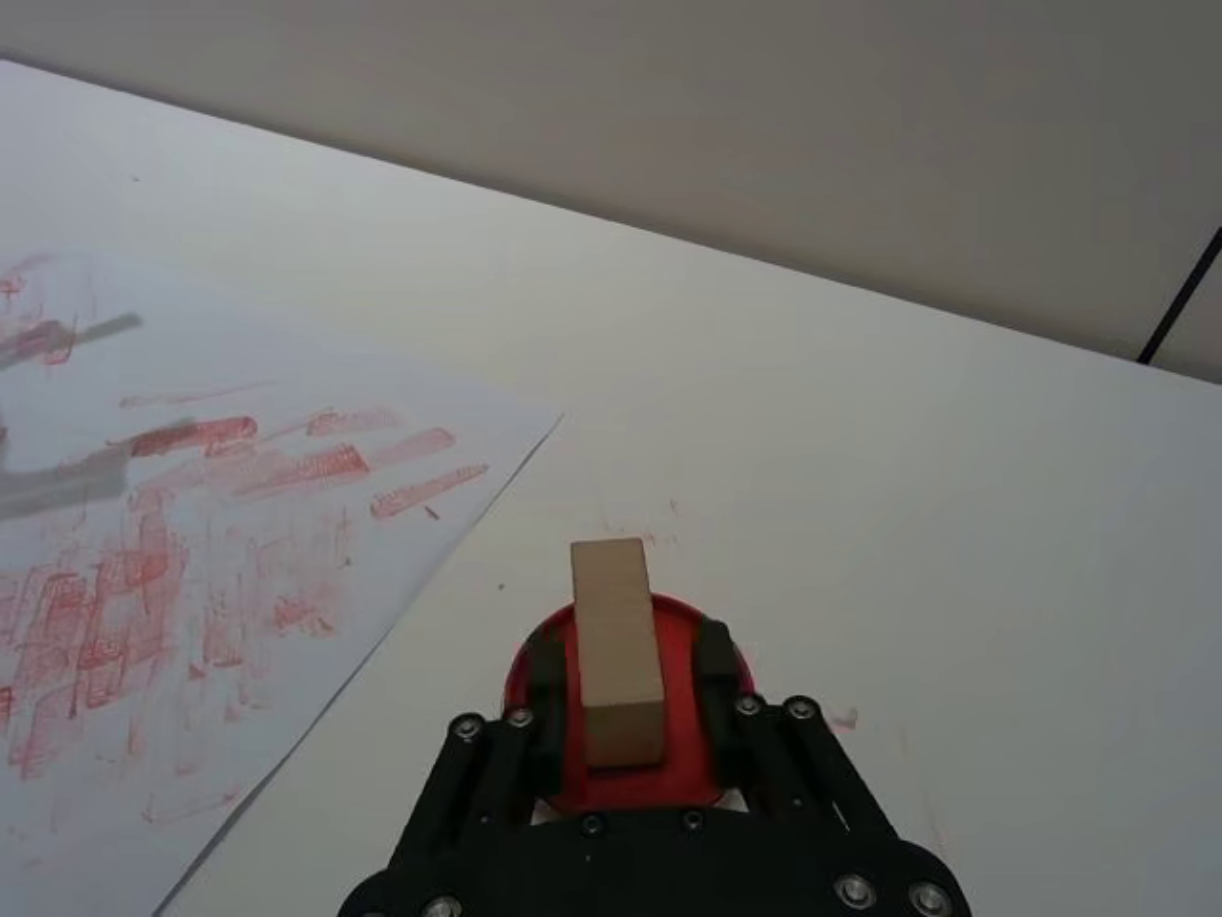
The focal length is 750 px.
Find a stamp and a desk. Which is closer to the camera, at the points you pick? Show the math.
Stamp: at (617, 648), depth ≈ 15.5 cm
Desk: at (919, 497), depth ≈ 25.5 cm
Comparison: 15.5 < 25.5
Closer to the camera: stamp
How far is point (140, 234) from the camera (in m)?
0.364
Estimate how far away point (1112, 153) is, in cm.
30.0
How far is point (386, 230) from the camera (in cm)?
37.3
